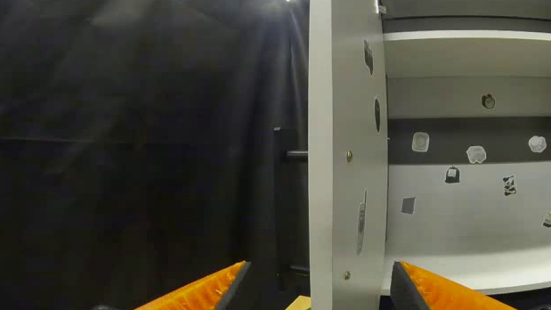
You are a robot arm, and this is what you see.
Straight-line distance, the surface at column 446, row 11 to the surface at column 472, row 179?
around 43.2 cm
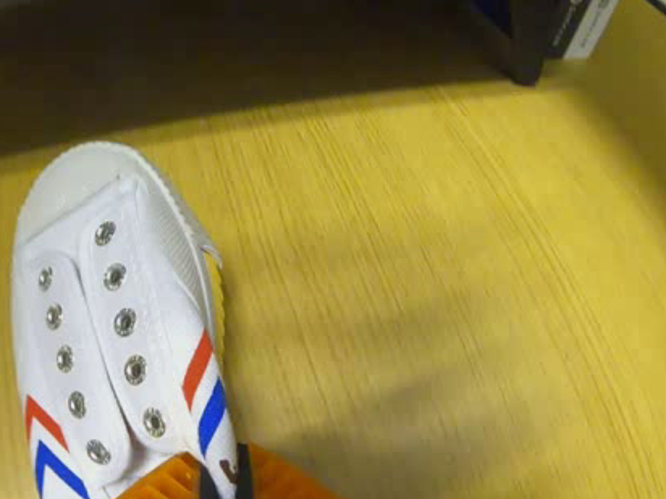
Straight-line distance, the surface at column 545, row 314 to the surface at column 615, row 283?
around 5.5 cm
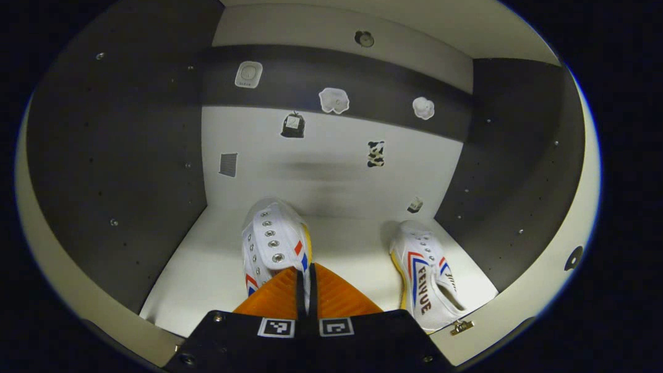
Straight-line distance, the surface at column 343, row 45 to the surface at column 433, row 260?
around 35.2 cm
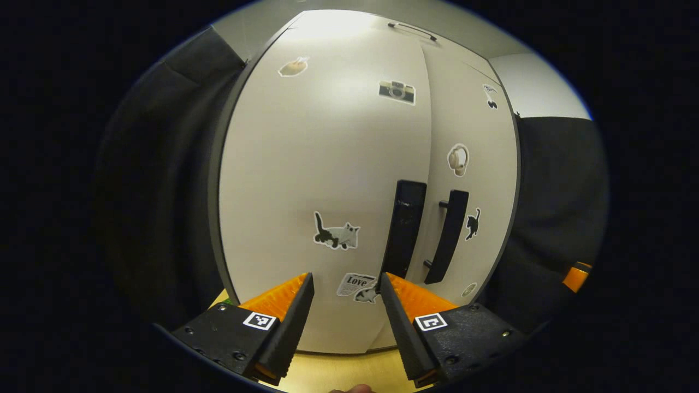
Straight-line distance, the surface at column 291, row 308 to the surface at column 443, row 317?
around 8.7 cm
